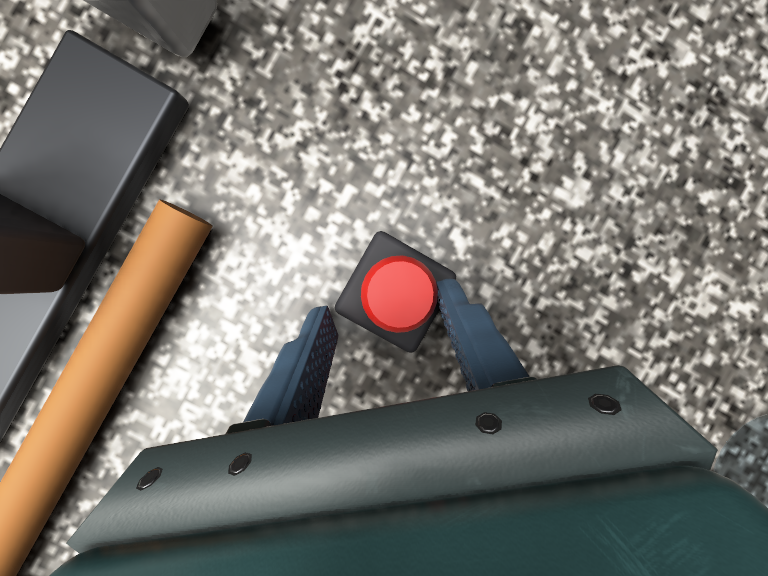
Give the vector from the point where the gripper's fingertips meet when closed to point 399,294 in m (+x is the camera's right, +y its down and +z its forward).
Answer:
(0.006, -0.008, -0.021)

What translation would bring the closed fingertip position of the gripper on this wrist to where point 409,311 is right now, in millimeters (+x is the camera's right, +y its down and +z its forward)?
(11, -1, -21)

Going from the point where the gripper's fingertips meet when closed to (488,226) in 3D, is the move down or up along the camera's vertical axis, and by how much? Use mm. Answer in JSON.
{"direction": "up", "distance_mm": 46}

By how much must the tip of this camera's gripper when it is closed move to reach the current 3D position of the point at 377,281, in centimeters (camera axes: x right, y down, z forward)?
(-0.4, -1.4, -2.2)

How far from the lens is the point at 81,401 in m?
0.135

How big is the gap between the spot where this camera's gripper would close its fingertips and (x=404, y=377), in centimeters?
4.2

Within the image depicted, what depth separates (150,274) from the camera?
0.440ft

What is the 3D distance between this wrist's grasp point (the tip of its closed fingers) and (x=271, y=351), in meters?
0.067

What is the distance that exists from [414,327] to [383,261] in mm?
34

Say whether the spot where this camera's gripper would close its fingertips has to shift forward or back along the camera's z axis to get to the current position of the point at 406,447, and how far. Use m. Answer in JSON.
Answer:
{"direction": "back", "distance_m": 0.098}

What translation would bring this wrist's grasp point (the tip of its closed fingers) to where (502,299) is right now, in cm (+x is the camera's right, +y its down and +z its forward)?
(6.6, -0.5, 1.2)

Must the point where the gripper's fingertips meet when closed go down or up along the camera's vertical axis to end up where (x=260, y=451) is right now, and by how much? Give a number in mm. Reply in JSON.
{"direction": "down", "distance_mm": 23}

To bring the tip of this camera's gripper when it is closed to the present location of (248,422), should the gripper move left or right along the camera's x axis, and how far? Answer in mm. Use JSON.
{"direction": "left", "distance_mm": 39}

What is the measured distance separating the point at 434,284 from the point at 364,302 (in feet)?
0.109

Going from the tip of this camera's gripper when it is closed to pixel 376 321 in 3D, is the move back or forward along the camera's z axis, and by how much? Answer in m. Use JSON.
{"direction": "back", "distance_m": 0.019}

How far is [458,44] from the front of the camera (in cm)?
15.9

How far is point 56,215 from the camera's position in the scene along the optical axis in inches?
5.56

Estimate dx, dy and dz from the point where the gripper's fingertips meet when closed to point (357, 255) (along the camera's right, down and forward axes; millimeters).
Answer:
(-15, -29, 8)

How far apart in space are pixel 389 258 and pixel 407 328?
0.033 meters

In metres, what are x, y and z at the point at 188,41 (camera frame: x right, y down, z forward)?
(-0.090, -0.114, 0.134)
